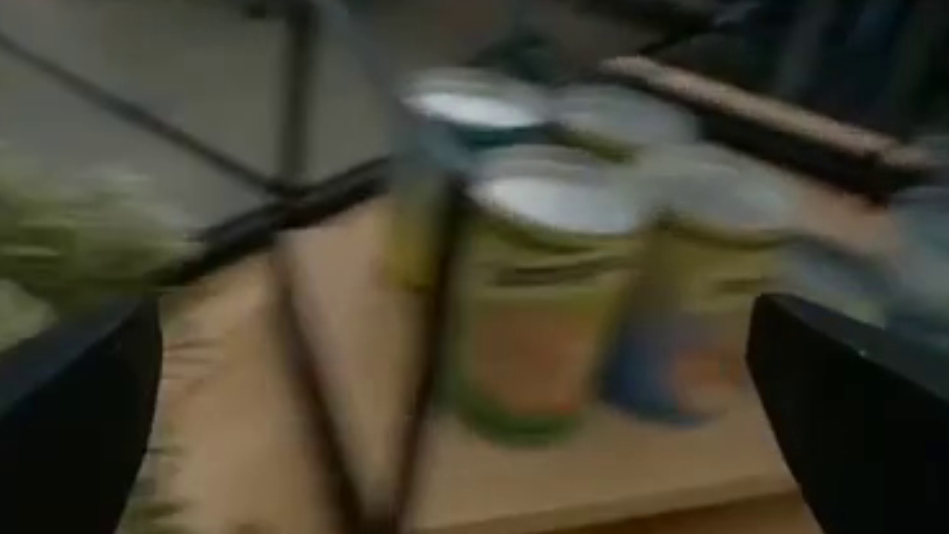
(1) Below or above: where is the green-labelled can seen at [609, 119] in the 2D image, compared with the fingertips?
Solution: Above.
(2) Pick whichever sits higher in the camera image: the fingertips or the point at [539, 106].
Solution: The point at [539, 106].
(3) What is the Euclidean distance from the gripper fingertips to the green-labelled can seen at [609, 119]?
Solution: 30.2 cm.
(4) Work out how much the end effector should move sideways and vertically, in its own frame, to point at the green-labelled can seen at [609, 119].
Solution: Right by 9.0 cm, down by 4.7 cm.
